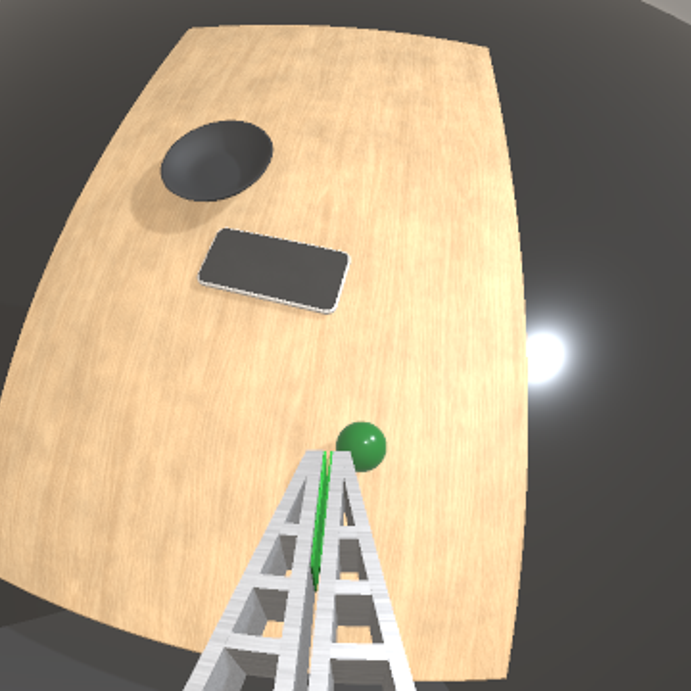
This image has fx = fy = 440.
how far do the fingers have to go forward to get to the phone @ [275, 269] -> 34.7 centimeters
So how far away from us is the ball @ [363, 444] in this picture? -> 36.1 centimeters
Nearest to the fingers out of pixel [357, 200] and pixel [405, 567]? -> pixel [405, 567]
